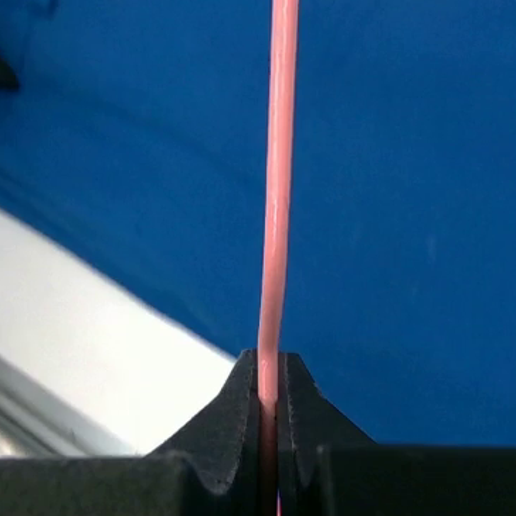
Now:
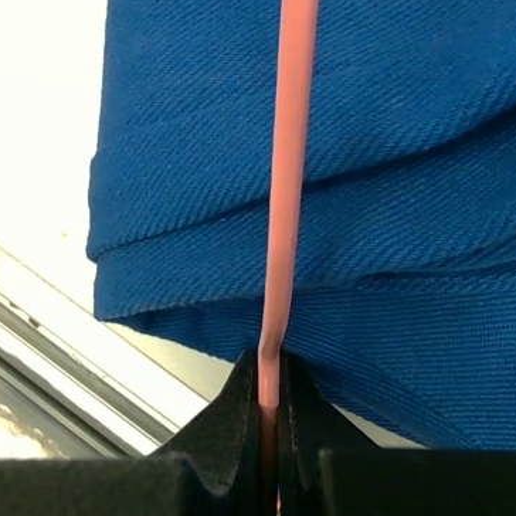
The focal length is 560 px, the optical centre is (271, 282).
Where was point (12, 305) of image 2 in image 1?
hidden
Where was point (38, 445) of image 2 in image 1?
out of view
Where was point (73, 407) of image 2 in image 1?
out of view
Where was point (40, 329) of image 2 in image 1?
out of view
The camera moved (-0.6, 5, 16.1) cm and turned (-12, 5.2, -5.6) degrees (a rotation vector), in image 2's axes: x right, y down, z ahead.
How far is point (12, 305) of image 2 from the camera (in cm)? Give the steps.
Match in image 1: hidden, so can't triangulate
Depth ~ 16.9 cm
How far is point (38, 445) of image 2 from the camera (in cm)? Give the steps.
Match in image 1: out of view, so can't triangulate
Depth ~ 16.8 cm
